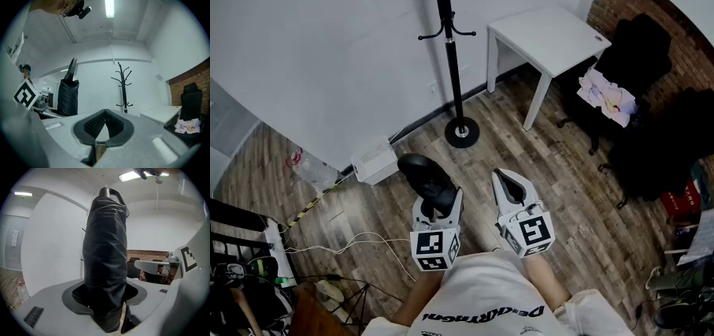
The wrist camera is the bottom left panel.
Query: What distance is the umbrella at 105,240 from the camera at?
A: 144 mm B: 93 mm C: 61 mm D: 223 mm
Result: C
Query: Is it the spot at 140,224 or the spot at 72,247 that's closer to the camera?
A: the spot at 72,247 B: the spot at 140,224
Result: A
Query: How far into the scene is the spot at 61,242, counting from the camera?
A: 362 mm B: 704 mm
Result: B
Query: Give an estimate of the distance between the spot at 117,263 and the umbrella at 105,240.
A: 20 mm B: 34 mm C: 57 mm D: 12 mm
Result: B
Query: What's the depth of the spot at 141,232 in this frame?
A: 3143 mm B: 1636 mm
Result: B
